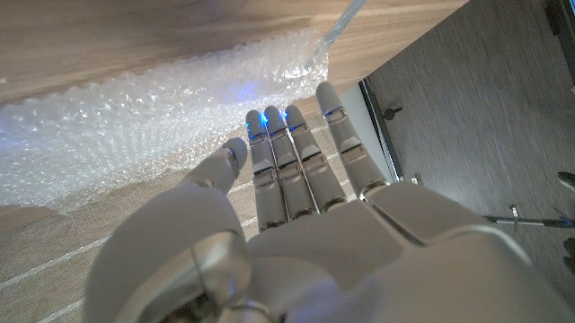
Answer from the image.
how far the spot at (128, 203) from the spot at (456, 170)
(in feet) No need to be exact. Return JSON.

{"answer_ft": 6}

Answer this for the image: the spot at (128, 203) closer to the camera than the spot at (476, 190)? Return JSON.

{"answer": true}

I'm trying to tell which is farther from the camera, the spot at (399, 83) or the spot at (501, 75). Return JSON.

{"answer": "spot at (399, 83)"}

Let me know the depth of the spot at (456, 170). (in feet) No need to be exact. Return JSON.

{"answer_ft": 4}

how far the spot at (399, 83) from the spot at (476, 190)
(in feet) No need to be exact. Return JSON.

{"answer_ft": 3}

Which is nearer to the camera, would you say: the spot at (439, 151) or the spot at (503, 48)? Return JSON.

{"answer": "spot at (503, 48)"}

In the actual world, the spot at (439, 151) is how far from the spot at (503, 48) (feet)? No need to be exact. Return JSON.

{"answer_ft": 2}

